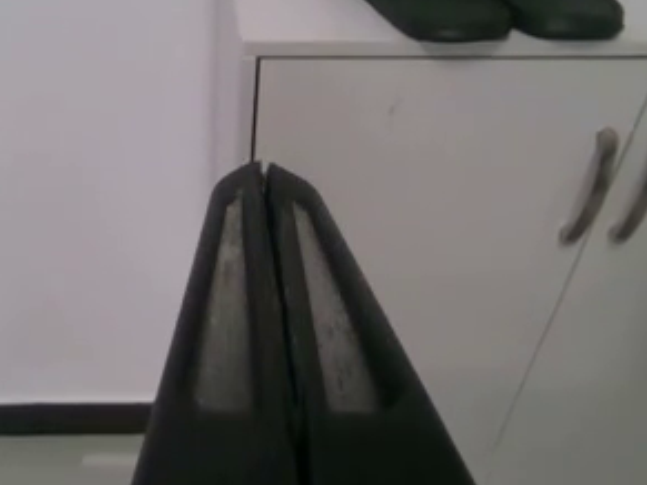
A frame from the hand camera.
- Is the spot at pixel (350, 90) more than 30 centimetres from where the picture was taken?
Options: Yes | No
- Yes
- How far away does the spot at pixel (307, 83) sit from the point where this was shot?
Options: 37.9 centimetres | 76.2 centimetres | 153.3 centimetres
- 37.9 centimetres
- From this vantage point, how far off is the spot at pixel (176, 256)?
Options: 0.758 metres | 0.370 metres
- 0.758 metres
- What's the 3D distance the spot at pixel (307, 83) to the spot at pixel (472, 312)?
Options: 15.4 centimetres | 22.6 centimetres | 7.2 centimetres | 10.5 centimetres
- 22.6 centimetres
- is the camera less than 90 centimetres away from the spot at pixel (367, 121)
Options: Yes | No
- Yes
